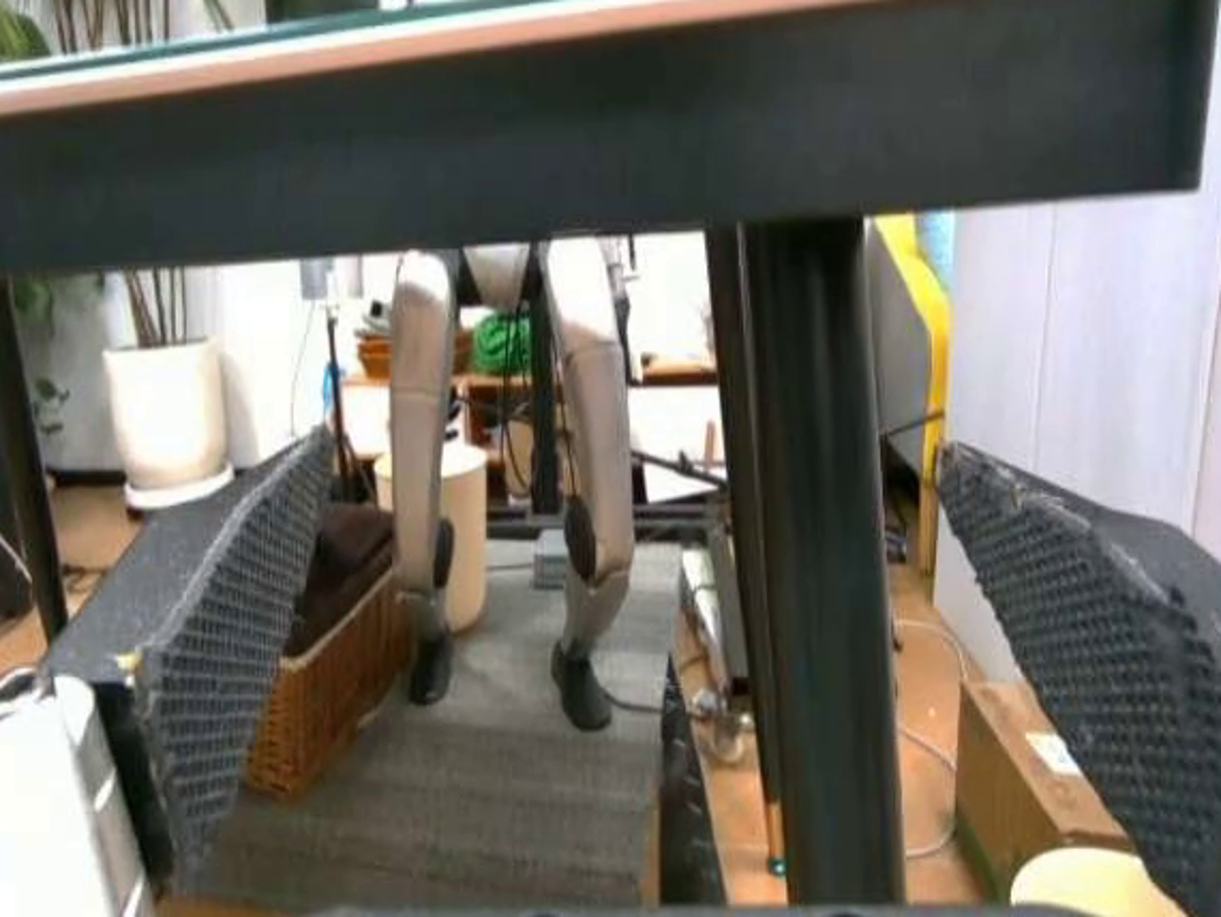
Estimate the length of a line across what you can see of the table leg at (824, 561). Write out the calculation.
True span ≈ 4.7 cm
Endpoints: (766, 566), (883, 558)
Span in pixels = √((883 − 766)² + (566 − 558)²) = 117 px
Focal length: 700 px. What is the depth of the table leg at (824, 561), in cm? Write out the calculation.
Depth = focal length × true span / span in pixels = 700 × 4.7 / 117 = 28.1 cm
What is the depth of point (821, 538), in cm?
26.9
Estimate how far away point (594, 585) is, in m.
1.054
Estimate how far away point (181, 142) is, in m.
0.223
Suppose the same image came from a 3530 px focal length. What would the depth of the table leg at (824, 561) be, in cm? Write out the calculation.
Depth = focal length × true span / span in pixels = 3530 × 4.7 / 117 = 141.8 cm
